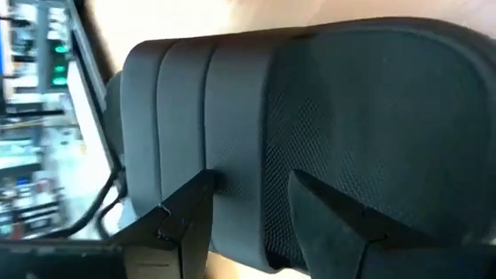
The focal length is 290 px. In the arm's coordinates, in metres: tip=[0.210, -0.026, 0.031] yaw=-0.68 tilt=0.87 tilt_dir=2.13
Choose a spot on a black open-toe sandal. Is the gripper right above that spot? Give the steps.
Black open-toe sandal: at (311, 129)
Going straight down, the gripper lands at: (243, 181)
Error right in the picture ~ 0.021 m
Error up in the picture ~ 0.021 m
Picture right, in the arm's axes = (cos(yaw), sin(yaw)) = (cos(-0.68), sin(-0.68)) = (0.778, -0.629)
Picture up, in the arm's axes = (-sin(yaw), cos(yaw)) = (0.629, 0.778)
Move = error right * picture right + error up * picture up = 0.021 * (0.778, -0.629) + 0.021 * (0.629, 0.778) = (0.030, 0.003) m
Goal = tip + move = (0.210, -0.026) + (0.030, 0.003) = (0.240, -0.023) m
Length of the move = sqrt(0.030**2 + 0.003**2) = 0.030 m
Lined up (within 0.02 m)? 0.030 >= 0.02, so no
